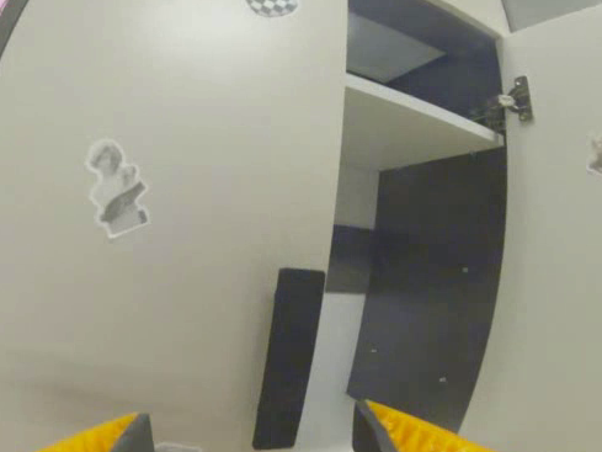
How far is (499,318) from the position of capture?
45.0cm

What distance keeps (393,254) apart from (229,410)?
45.3cm

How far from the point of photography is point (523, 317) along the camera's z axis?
0.413m

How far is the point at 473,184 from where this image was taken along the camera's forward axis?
0.524 m

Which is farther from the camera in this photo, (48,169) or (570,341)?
(570,341)

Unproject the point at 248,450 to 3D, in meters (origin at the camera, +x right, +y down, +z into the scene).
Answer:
(-0.038, 0.219, 0.285)

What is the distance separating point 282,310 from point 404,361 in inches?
16.77

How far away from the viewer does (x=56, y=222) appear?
0.741 ft

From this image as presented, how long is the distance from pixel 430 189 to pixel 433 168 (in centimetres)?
3.9

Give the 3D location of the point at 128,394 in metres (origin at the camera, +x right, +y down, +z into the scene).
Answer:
(-0.123, 0.143, 0.245)

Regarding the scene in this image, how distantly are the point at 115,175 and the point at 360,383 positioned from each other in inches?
24.28

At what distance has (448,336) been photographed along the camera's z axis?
524 millimetres

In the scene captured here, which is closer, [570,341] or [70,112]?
[70,112]

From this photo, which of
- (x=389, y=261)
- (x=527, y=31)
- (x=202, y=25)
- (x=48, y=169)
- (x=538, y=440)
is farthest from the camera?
(x=389, y=261)

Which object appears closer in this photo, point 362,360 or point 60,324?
point 60,324

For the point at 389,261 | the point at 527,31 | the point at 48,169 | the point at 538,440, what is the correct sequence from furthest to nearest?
the point at 389,261
the point at 527,31
the point at 538,440
the point at 48,169

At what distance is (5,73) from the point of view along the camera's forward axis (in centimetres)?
20.4

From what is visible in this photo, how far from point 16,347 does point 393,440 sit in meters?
0.248

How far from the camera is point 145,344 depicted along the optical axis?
0.252 m

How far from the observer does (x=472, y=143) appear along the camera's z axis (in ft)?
1.572

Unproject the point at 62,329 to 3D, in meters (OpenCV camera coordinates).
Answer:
(-0.162, 0.083, 0.226)

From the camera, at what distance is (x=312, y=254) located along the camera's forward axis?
1.017 feet

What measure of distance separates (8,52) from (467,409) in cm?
67.0
